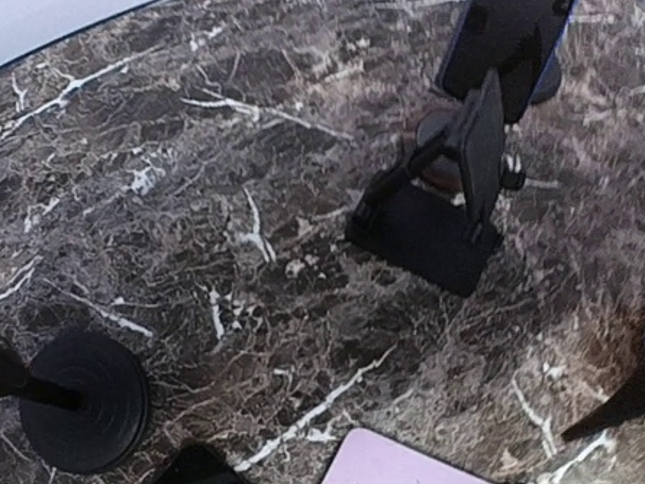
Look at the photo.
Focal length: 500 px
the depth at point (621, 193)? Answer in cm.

42.4 centimetres.

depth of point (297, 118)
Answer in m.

The depth is 0.447 metres.

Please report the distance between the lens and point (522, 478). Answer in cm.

Approximately 32.3 centimetres.

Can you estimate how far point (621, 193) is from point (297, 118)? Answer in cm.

About 32.0 centimetres.

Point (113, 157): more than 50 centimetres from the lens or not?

No.

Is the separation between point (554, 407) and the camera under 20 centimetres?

No.

